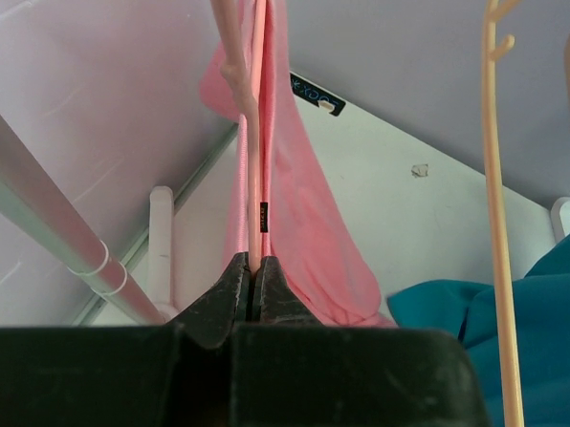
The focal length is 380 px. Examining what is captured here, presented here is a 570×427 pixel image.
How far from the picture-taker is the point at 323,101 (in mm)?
619

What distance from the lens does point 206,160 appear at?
56.8 centimetres

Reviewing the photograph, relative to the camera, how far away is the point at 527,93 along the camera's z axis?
1.546 ft

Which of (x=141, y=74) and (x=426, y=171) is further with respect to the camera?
(x=426, y=171)

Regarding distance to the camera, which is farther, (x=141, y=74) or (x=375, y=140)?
(x=375, y=140)

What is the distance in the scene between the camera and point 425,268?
528 mm

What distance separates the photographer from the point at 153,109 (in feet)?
1.321

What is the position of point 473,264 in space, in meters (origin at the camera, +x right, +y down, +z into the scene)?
(0.268, 0.072, 0.538)

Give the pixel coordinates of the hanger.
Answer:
(253, 151)

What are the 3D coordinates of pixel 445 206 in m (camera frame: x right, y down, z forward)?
(0.239, -0.010, 0.568)

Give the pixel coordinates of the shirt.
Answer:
(303, 218)

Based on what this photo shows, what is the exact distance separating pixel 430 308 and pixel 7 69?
50.1cm

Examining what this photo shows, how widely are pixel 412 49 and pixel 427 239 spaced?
0.852 ft

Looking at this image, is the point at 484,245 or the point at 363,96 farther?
the point at 363,96

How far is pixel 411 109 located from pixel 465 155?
4.44 inches

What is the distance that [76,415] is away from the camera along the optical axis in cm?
2.9

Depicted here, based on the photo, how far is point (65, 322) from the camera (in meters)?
0.462

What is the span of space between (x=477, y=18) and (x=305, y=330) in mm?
501

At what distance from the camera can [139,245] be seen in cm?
50.6
